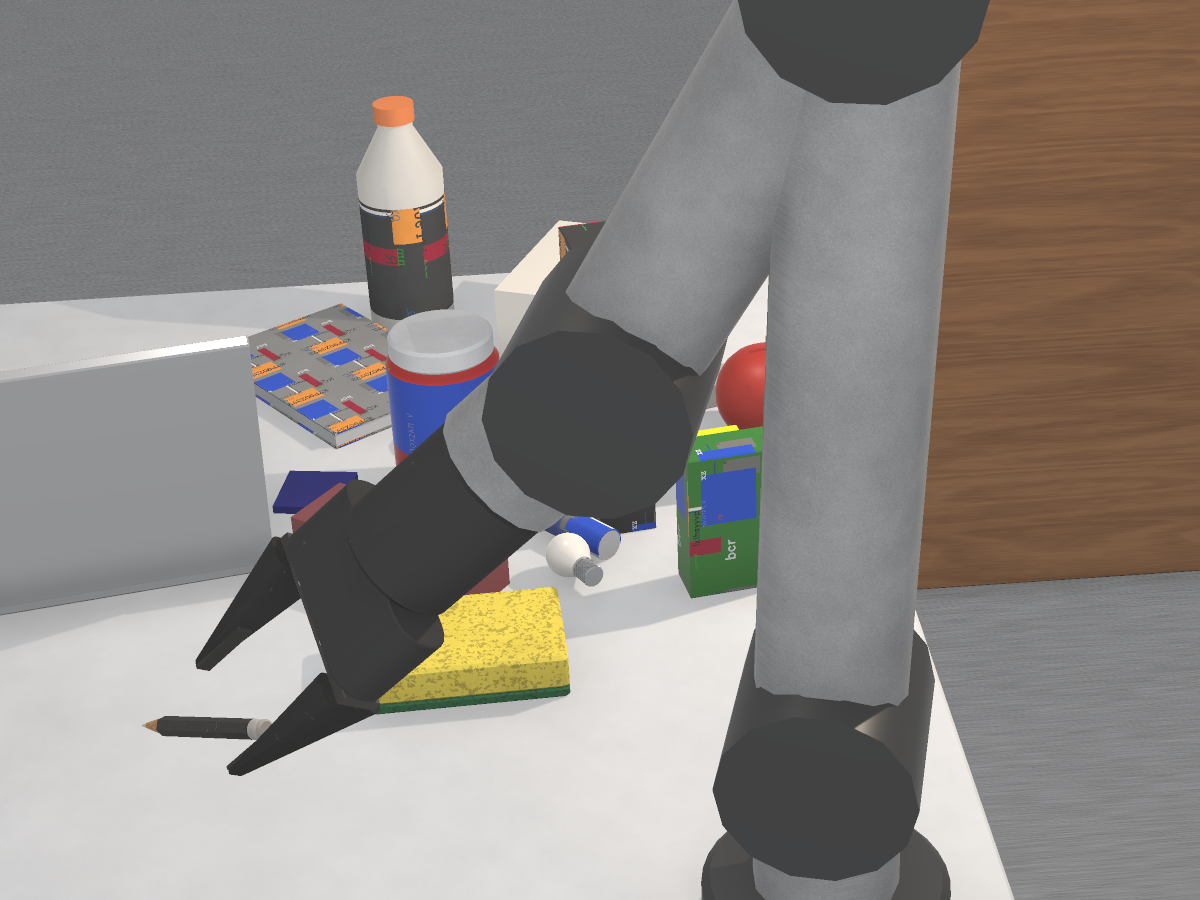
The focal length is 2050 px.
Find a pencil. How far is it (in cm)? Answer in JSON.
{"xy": [209, 727], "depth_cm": 99.3}
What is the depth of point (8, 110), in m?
4.55
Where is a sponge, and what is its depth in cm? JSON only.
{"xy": [490, 654], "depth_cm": 114.7}
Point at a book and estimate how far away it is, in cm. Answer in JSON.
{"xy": [325, 374], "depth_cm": 149.1}
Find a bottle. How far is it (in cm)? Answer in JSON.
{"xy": [403, 218], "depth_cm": 151.7}
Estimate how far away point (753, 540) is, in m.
1.23
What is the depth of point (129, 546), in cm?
123.2
